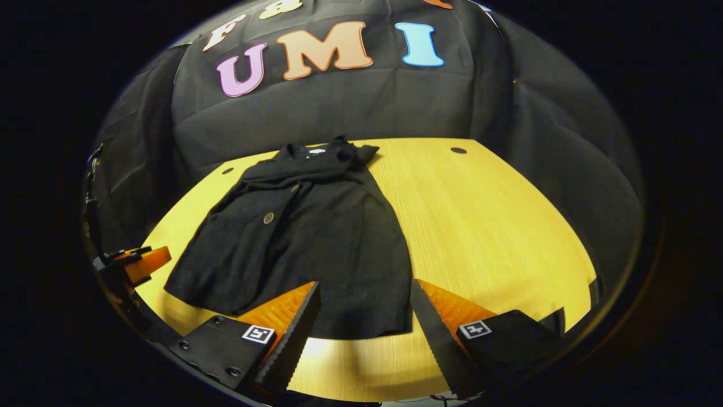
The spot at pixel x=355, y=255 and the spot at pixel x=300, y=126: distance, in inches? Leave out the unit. 26.2
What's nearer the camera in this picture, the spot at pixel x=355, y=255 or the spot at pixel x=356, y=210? spot at pixel x=355, y=255
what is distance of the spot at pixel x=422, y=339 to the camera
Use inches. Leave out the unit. 5.1
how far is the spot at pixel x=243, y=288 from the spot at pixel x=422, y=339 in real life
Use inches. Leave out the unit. 8.1
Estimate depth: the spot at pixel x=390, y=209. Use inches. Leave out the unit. 11.3
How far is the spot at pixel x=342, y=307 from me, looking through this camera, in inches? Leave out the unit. 6.5
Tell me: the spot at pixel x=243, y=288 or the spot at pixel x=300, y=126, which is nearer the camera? spot at pixel x=243, y=288
